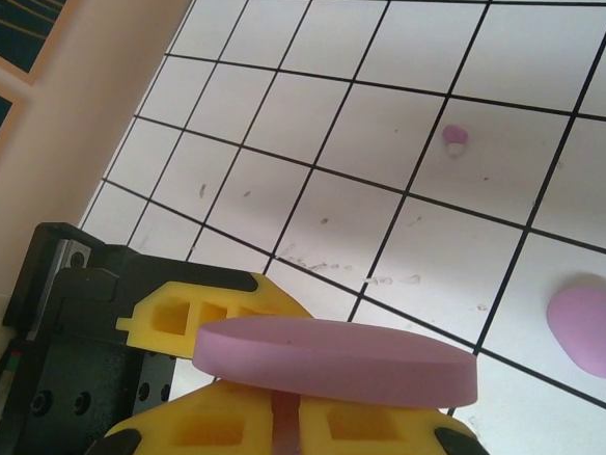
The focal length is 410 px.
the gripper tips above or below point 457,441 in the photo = Above.
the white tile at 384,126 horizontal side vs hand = Right.
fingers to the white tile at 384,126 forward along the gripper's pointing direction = 333 mm.
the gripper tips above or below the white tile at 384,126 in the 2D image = Below.
